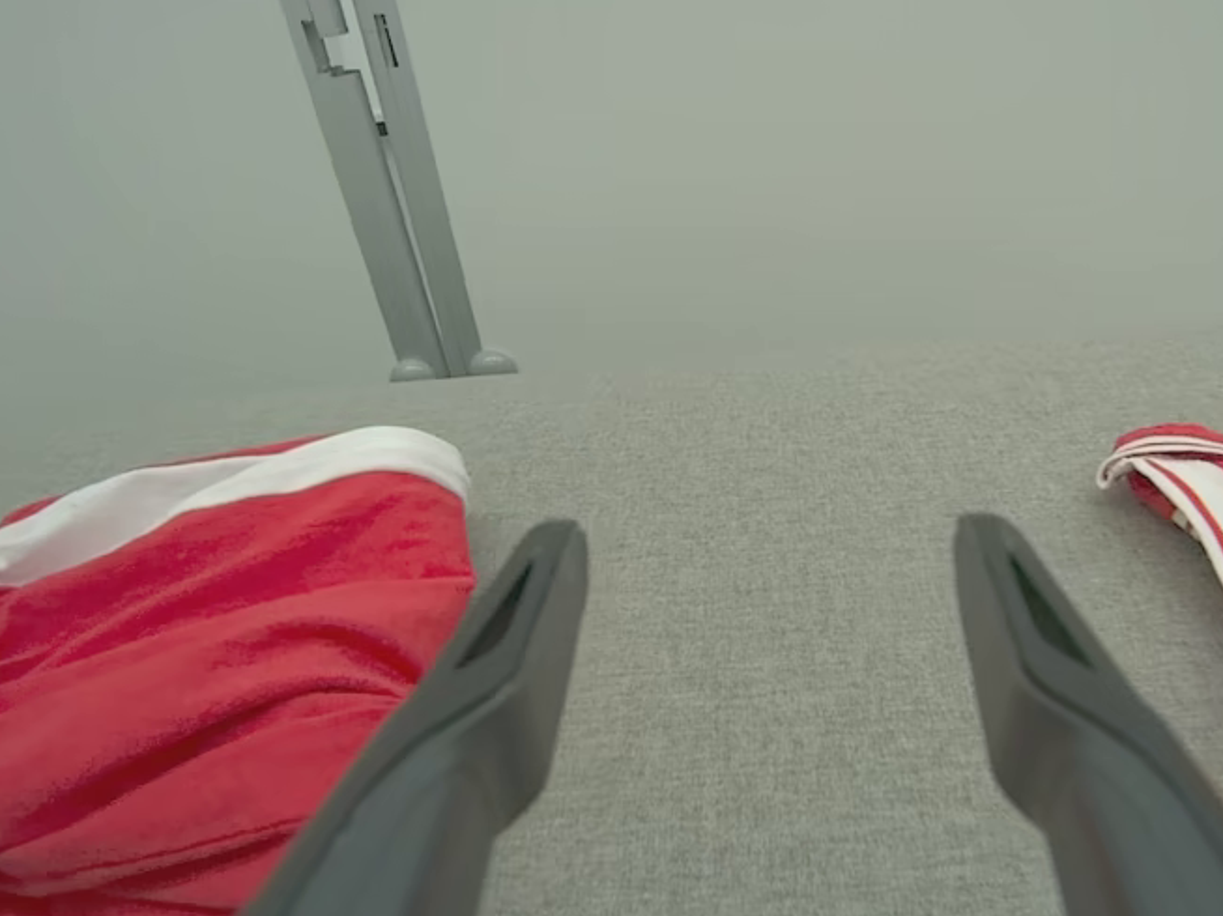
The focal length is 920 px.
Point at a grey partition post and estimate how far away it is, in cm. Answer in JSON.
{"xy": [382, 154], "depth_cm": 69.2}
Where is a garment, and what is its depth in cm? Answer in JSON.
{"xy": [25, 799], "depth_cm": 17.9}
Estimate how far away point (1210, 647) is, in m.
0.250
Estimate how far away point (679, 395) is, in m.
0.404
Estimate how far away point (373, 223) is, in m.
0.720
